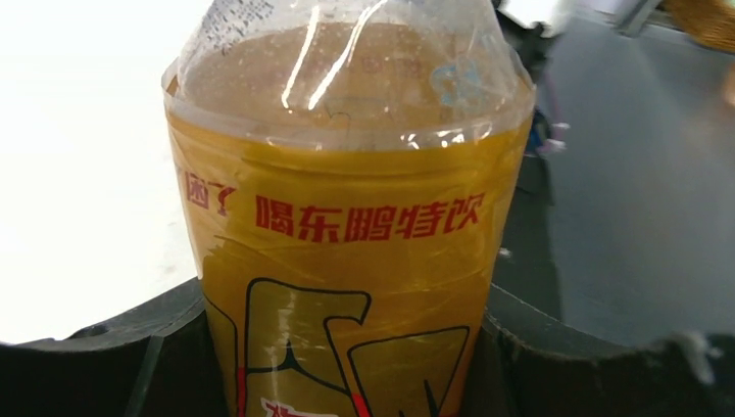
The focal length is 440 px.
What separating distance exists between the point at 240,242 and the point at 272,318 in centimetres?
1.4

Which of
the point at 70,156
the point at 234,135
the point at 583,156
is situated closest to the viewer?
the point at 234,135

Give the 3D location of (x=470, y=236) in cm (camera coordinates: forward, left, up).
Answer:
(7.0, -1.6, -0.4)

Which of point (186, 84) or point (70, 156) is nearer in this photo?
point (186, 84)

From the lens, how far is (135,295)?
364 millimetres

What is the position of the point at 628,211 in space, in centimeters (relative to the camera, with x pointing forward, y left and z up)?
(50.8, -30.1, -0.3)

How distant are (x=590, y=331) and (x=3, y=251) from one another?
0.524 metres

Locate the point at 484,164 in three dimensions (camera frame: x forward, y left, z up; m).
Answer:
(0.065, -0.017, 0.007)

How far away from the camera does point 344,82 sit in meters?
0.061

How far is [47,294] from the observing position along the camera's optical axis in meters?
0.351

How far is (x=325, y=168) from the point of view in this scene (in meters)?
0.059

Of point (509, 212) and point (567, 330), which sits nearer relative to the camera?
point (567, 330)

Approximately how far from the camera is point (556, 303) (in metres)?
0.429

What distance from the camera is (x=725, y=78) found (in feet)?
2.233

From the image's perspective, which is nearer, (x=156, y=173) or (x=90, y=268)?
(x=90, y=268)

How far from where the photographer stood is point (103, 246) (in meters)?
0.378

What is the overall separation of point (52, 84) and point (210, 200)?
1.658 feet

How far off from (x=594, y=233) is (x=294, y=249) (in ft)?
1.612

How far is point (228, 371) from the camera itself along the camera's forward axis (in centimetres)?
8.8

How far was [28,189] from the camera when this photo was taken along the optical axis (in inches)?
15.36

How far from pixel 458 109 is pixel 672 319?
500 millimetres

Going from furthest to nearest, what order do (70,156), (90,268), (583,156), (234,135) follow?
1. (583,156)
2. (70,156)
3. (90,268)
4. (234,135)
